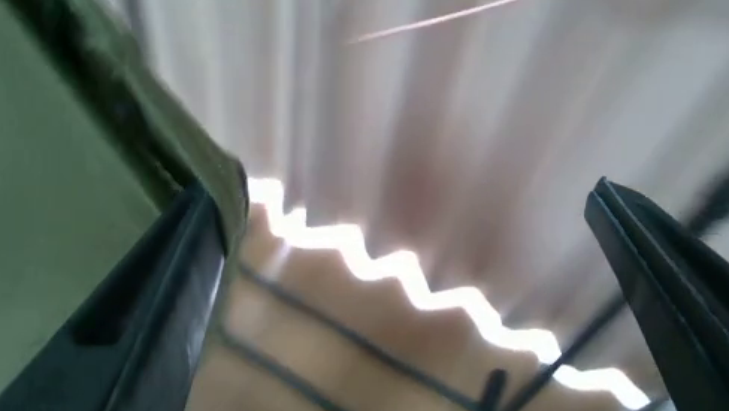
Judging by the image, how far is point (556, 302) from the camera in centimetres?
110.6

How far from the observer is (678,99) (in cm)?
67.8

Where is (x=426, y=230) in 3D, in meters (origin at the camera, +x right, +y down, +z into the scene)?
(0.148, 0.060, 1.135)

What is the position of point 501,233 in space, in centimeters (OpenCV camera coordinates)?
(29.7, 6.2, 103.5)

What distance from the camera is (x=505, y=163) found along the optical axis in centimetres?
90.1

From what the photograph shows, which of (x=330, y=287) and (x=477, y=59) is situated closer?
(x=477, y=59)

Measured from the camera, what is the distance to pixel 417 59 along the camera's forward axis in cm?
82.2

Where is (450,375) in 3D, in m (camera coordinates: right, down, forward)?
(0.184, 0.361, 1.011)

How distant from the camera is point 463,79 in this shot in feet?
2.67

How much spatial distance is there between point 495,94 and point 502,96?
0.042 ft

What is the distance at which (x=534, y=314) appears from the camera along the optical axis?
1104mm

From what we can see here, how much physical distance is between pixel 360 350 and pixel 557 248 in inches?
18.29

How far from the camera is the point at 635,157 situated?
0.77 meters

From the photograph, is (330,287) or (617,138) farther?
(330,287)

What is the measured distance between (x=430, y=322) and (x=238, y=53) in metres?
0.70

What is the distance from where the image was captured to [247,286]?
1.08 metres

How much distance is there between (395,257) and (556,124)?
0.51 meters

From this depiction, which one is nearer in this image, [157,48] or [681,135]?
[681,135]

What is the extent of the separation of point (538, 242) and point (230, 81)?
74.4 cm

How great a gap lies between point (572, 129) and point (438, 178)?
0.29m

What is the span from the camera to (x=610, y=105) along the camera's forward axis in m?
0.73
